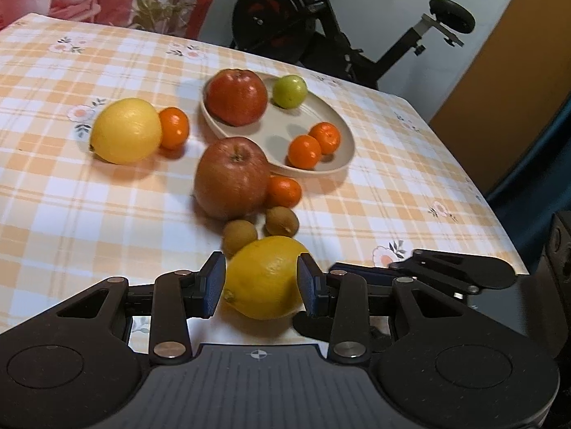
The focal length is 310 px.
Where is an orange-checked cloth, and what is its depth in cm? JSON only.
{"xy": [41, 197], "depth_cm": 20.1}
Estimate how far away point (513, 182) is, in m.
0.732
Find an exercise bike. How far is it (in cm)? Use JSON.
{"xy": [307, 12], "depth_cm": 119.5}
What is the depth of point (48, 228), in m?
0.188
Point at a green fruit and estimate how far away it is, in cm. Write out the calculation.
Pixel: (290, 91)
Endpoints: (290, 74), (290, 109)
Span in pixels = 109 − 74 = 35 px
Physical span ≈ 4.7 cm
Distance = focal length × physical span ÷ span in pixels = 310 × 4.7 ÷ 35 = 41.6 cm
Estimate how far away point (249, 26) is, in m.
1.412
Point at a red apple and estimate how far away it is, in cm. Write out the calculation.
Pixel: (237, 96)
Endpoints: (202, 98), (268, 98)
Span in pixels = 268 − 202 = 66 px
Physical span ≈ 7.2 cm
Distance = focal length × physical span ÷ span in pixels = 310 × 7.2 ÷ 66 = 33.8 cm
